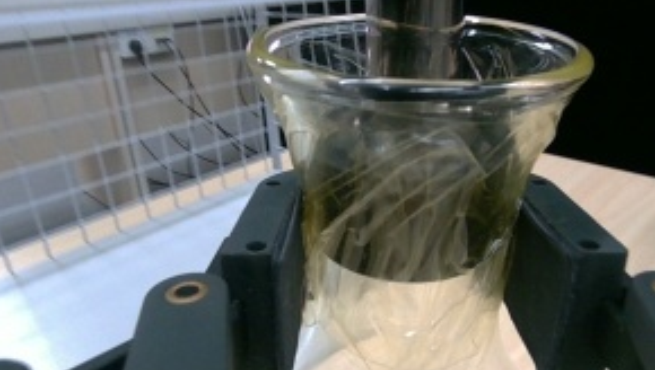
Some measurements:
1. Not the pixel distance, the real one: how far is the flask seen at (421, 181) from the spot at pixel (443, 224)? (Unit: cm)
0.9 cm
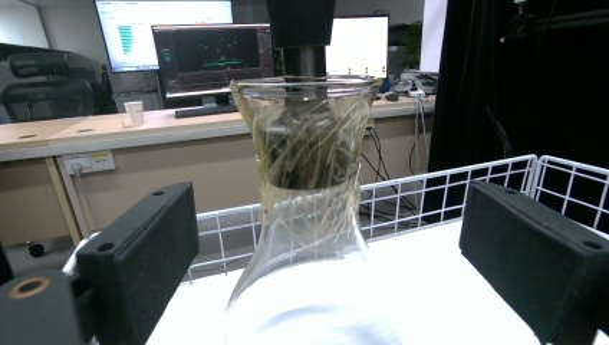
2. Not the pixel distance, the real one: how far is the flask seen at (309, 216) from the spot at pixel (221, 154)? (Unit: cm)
138.1 cm
